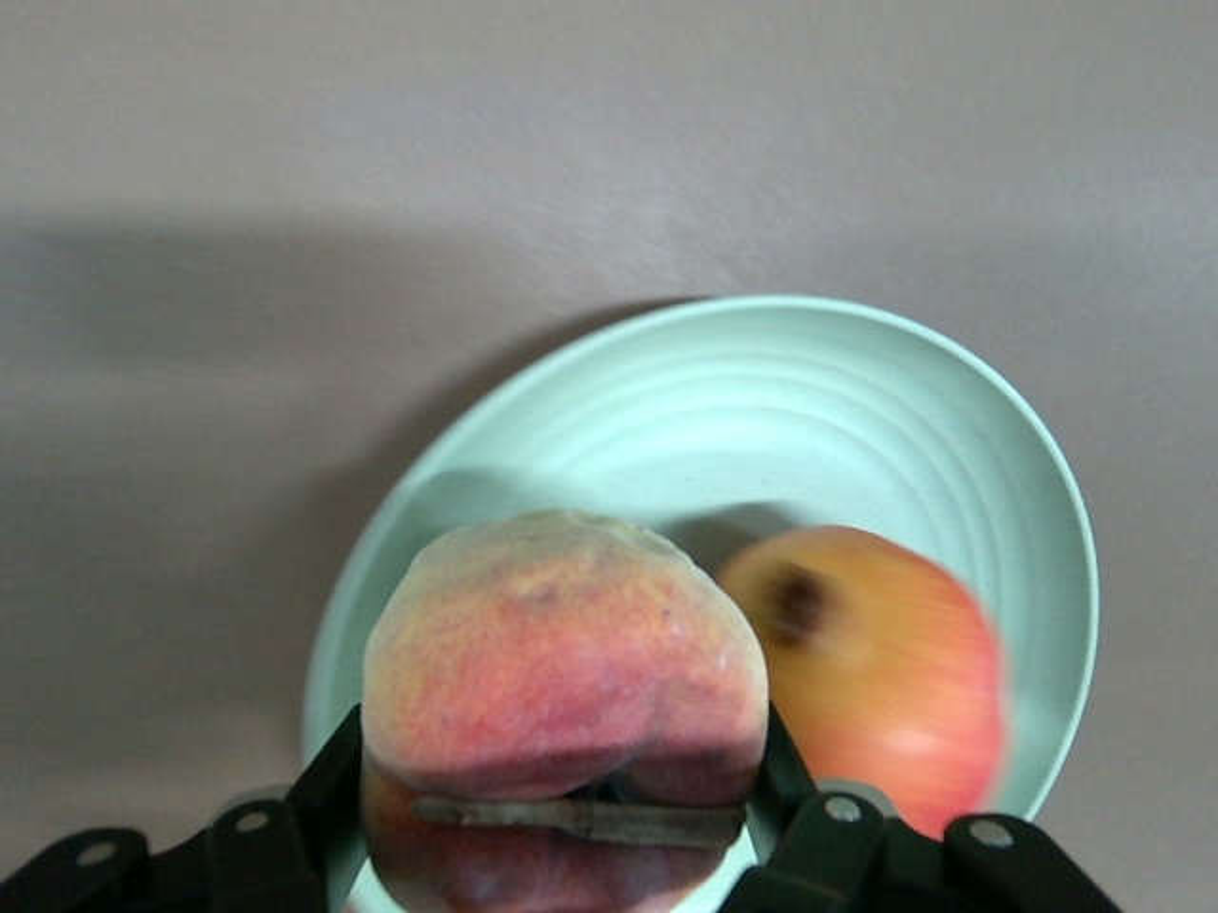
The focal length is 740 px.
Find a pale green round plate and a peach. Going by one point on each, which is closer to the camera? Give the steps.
Pale green round plate: at (720, 423), depth: about 20.1 cm
Peach: at (556, 655), depth: about 11.1 cm
Depths: 11.1 < 20.1
Closer: peach
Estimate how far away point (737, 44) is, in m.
0.184
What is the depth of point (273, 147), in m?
0.167
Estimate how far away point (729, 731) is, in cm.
11.8
